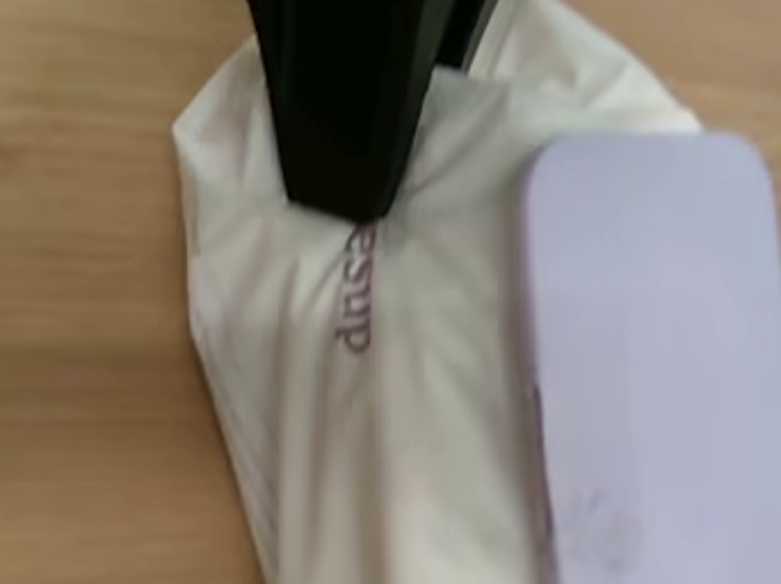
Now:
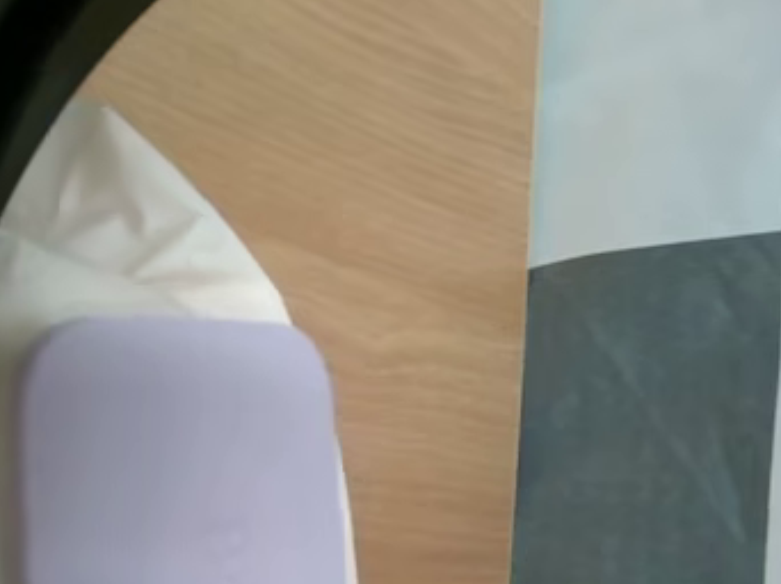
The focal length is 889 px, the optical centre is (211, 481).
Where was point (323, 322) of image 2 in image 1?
hidden
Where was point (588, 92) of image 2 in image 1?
out of view
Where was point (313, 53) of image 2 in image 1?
out of view
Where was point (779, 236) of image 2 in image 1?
out of view
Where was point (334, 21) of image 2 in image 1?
out of view
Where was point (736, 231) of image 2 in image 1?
out of view
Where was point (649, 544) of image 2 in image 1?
out of view
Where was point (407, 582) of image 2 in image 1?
out of view
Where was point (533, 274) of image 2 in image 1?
out of view
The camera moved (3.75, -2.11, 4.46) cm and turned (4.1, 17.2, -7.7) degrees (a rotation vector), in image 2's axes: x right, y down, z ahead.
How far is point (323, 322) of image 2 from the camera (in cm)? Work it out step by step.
Match in image 1: hidden, so can't triangulate
Depth by eye ≈ 27.2 cm
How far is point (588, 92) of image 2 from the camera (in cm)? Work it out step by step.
Match in image 1: out of view, so can't triangulate
Depth by eye ≈ 33.9 cm
